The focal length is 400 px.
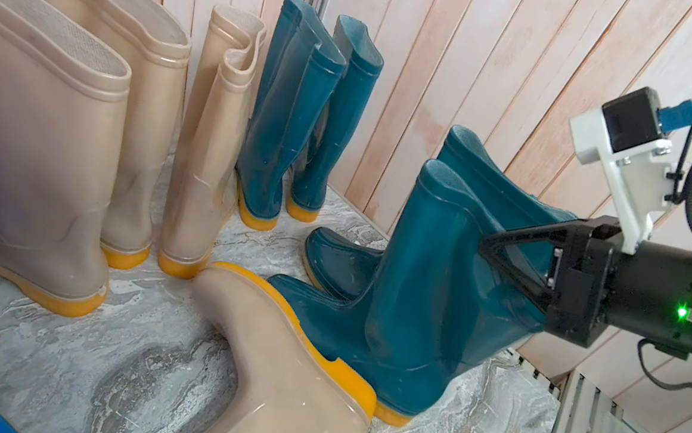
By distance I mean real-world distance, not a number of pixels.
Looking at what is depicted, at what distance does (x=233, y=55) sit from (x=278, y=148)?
18.1cm

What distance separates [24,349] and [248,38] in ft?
1.14

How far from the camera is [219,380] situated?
0.41 meters

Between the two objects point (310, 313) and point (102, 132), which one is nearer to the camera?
point (102, 132)

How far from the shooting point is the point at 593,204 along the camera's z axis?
595 millimetres

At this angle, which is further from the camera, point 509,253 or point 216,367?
point 216,367

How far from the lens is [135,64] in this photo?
1.042 ft

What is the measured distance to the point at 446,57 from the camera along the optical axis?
65.8 cm

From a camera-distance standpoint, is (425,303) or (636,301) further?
(425,303)

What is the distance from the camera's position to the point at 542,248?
1.033 feet

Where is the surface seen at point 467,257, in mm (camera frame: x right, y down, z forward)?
(102, 34, 336)

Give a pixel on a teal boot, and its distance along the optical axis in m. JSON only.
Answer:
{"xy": [424, 284], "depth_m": 0.367}

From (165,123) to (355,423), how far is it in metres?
0.31

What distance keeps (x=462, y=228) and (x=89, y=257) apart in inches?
13.22

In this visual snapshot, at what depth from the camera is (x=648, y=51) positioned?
0.52 metres

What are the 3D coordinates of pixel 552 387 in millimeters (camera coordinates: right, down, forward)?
(328, 257, 626)

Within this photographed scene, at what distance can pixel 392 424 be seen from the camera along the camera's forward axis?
17.79 inches

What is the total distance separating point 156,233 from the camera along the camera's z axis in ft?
1.66
